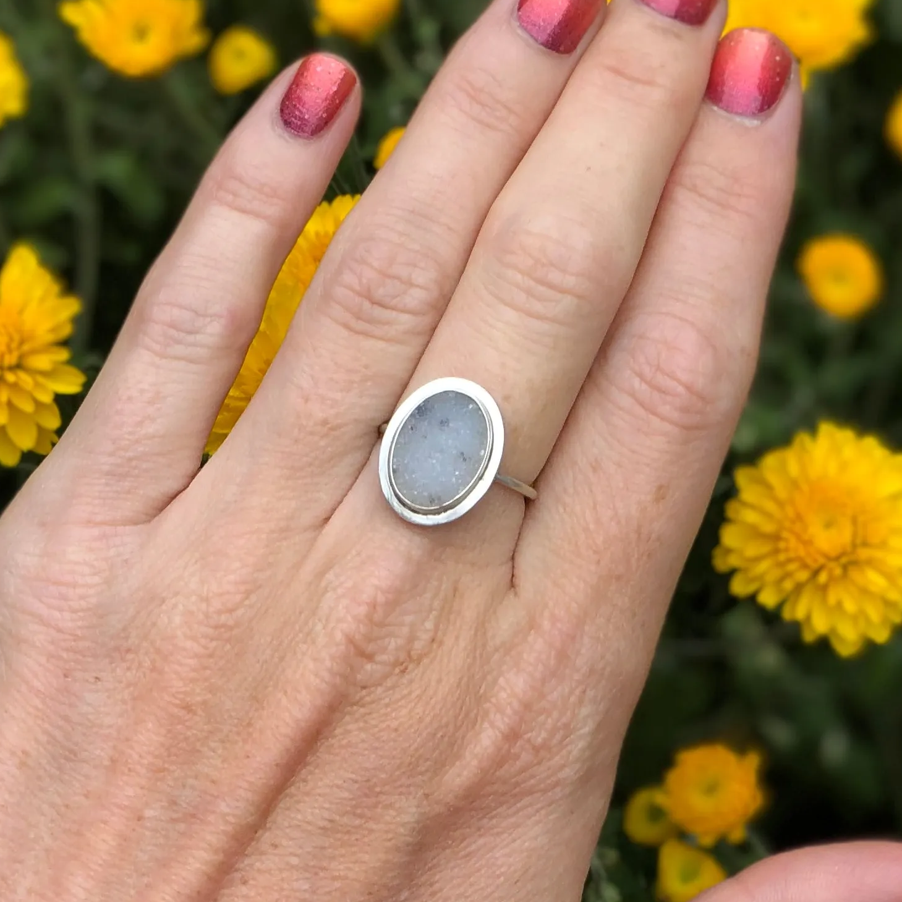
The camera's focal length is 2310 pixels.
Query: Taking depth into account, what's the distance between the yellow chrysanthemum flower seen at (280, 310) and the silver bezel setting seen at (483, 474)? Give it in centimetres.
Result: 5.1
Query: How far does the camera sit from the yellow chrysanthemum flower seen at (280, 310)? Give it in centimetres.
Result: 33.1
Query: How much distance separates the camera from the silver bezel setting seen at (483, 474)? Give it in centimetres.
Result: 29.1
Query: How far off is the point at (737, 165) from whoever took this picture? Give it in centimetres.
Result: 31.5
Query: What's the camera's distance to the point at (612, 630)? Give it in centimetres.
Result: 29.0
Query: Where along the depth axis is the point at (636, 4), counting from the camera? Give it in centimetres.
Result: 31.9
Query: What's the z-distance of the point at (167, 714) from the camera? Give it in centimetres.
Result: 28.9
